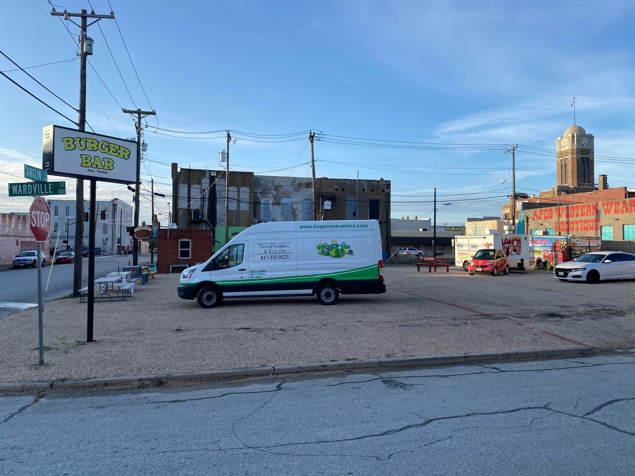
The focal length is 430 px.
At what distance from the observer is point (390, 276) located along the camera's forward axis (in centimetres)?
2586

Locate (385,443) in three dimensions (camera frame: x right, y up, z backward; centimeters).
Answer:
(65, -197, -415)

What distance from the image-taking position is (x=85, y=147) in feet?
26.7

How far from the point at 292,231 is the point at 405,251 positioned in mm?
49340

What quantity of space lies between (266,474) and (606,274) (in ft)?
75.3

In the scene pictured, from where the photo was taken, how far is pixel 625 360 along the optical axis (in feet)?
24.1

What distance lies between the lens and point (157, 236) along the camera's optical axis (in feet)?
101

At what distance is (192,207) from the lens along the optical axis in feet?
156

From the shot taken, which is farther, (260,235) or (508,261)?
(508,261)

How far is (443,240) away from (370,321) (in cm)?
5995

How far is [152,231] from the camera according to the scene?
31.1 metres

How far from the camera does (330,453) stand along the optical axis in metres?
3.94

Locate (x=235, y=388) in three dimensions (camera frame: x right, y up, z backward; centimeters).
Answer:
(-116, -213, -612)

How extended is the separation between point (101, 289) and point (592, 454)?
628 inches

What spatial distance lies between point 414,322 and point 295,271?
4.54 meters

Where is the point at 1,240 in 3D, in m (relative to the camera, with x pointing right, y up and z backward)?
(-30.32, -0.20, -41.47)

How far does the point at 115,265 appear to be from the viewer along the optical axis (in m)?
37.4

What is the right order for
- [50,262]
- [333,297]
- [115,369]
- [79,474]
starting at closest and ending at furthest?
[79,474], [115,369], [333,297], [50,262]

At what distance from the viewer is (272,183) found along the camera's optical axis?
50.8 metres

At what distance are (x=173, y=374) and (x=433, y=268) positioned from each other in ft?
95.2

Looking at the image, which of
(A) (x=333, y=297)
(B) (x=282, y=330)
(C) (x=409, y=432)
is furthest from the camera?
(A) (x=333, y=297)

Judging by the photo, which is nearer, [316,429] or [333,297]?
[316,429]
